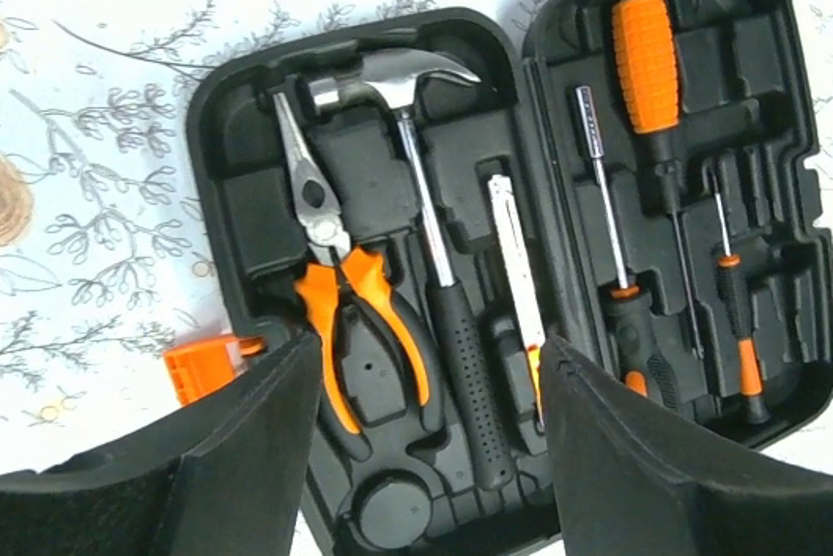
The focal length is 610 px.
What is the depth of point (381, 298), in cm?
26.6
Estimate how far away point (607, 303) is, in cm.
30.2
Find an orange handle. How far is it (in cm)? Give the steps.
Location: (644, 35)
Edge pixels: (618, 66), (676, 59)
Size in pixels = √((676 − 618)² + (66 − 59)²) = 58 px
Actual size ≈ 2.7 cm
Distance = focal length × actual size ÷ size in pixels = 610 × 2.7 ÷ 58 = 28.4 cm
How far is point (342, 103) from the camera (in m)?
0.26
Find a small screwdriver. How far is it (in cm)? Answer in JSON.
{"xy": [651, 377], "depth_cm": 30.4}
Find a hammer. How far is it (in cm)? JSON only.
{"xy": [388, 74], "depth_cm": 25.6}
